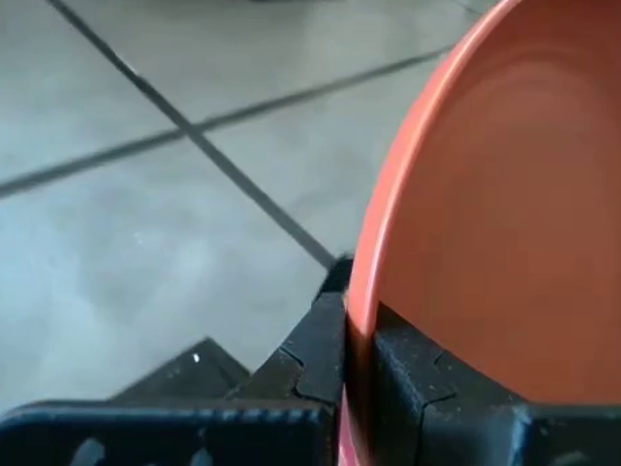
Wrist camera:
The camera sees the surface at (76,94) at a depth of 207.4 cm.
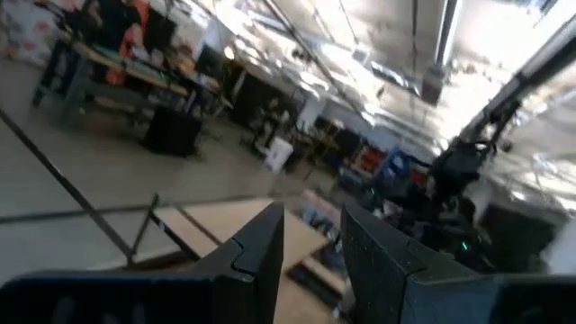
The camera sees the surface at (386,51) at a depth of 455.4 cm.
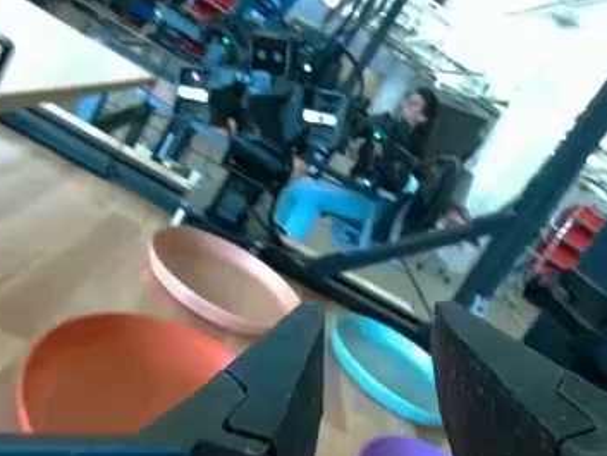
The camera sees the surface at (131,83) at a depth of 59.6 cm.
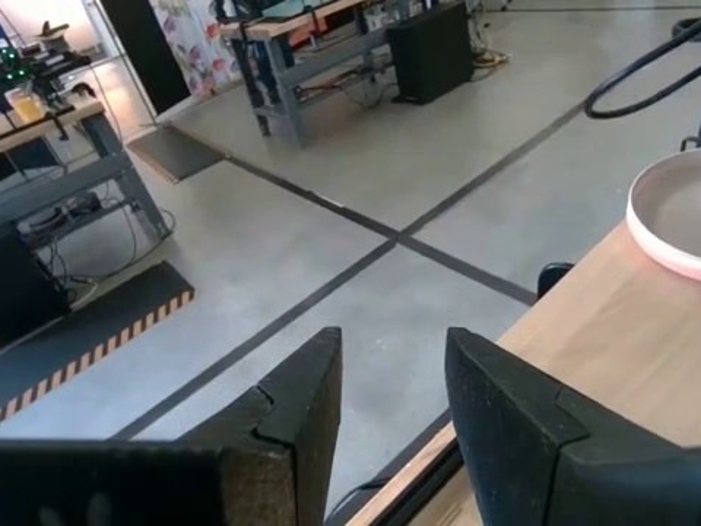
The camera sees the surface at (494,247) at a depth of 216.2 cm.
